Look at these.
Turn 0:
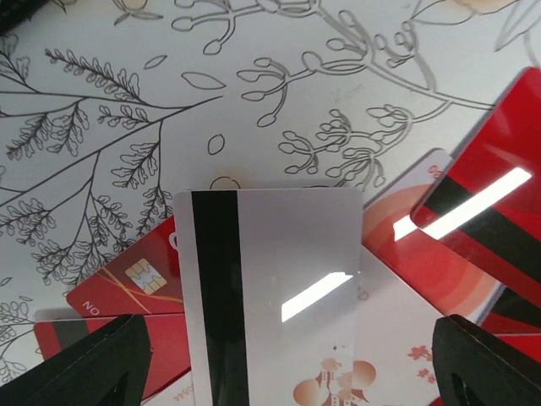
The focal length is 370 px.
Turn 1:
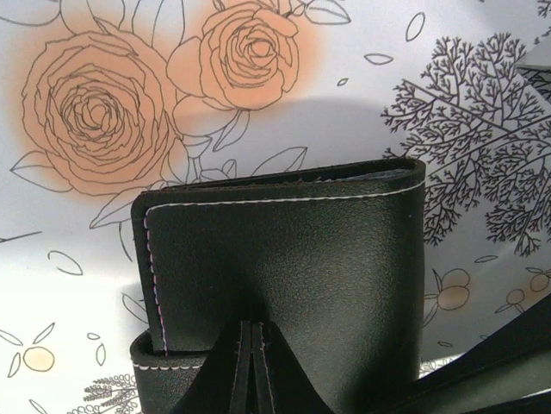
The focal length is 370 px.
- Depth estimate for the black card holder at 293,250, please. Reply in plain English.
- The black card holder at 293,250 lies at roughly 95mm from the camera.
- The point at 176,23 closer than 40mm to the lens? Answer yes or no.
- No
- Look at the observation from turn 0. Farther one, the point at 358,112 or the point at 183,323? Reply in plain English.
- Of the point at 358,112 and the point at 183,323, the more distant from the viewpoint is the point at 183,323.
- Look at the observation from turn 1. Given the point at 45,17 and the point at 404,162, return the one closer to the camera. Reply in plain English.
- Out of the point at 45,17 and the point at 404,162, closest to the camera is the point at 45,17.
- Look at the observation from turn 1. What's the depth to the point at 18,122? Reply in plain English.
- The picture puts the point at 18,122 at a depth of 90mm.
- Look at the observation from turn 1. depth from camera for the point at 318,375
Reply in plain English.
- The point at 318,375 has a depth from the camera of 109mm.
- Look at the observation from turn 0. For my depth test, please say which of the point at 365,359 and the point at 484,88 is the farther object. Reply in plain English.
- Comparing the point at 484,88 and the point at 365,359, the more distant object is the point at 365,359.
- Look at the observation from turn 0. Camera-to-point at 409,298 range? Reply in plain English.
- The estimated depth of the point at 409,298 from the camera is 117mm.
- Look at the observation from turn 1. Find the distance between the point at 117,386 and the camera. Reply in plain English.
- The picture puts the point at 117,386 at a depth of 116mm.
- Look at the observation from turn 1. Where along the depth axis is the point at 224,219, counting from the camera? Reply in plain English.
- Relative to the camera, the point at 224,219 sits at a depth of 90mm.
